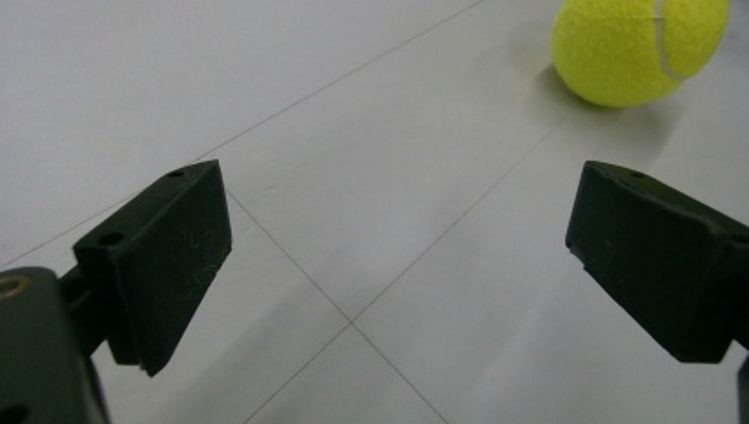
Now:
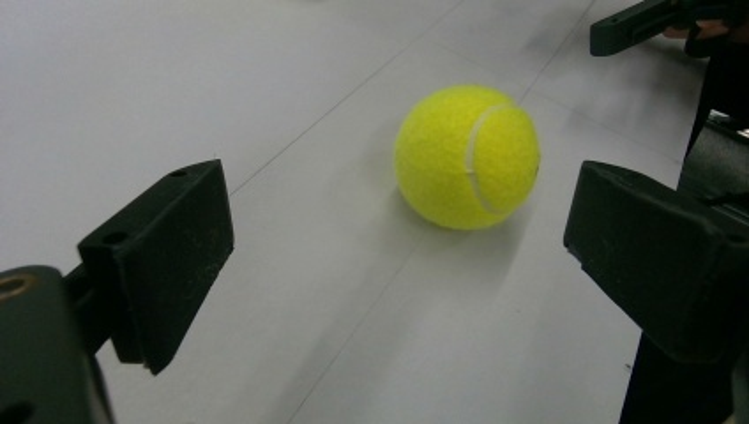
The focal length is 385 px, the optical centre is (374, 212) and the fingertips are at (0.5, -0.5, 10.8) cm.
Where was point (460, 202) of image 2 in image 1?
[636, 54]
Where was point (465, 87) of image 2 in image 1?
out of view
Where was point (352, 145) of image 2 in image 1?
[497, 33]
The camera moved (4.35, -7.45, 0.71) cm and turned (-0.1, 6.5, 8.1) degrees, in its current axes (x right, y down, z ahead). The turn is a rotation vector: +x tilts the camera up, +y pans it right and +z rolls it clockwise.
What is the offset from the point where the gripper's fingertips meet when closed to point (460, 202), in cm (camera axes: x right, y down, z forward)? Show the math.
In image 1: (636, 54)
Lens distortion: small
Without the rotation = (636, 54) rotated by (0.1, -6.5, -8.1) degrees = (554, 33)
Disparity in y = 33 - 202 = -169 px
Pixels from centre = 33 - 212 = -179 px
Depth = (focal length * move down - pixels from centre * move ahead) / disparity = (385 * (-7.45) - (-179) * 0.71) / (-169) = (-2868.25 - (-127.09)) / (-169) = -2741.16 / (-169) = 16.2 cm
Right of the camera = (x - centre x) * depth / focal length = (460 - 374) * 16.2 / 385 = 3.6 cm
Down from the camera = (y - centre y) * depth / focal length = (202 - 212) * 16.2 / 385 = -0.4 cm
From the fingertips = (right, down, depth) - fingertips = (3.6, -0.4, 16.2) - (0.5, -0.5, 10.8) = (3.1, 0.1, 5.4) cm
Is that point where the fingertips would close? no
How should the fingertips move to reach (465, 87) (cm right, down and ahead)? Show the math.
In image 1: out of view, so can't triangulate
Depth ~ 16.8 cm
Right of the camera = (x - centre x) * depth / focal length = (465 - 374) * 16.8 / 385 = 4.0 cm
Down from the camera = (y - centre y) * depth / focal length = (87 - 212) * 16.8 / 385 = -5.5 cm
From the fingertips = (right, down, depth) - fingertips = (4.0, -5.5, 16.8) - (0.5, -0.5, 10.8) = (3.5, -5.0, 6.0) cm
Is that point where the fingertips would close? no
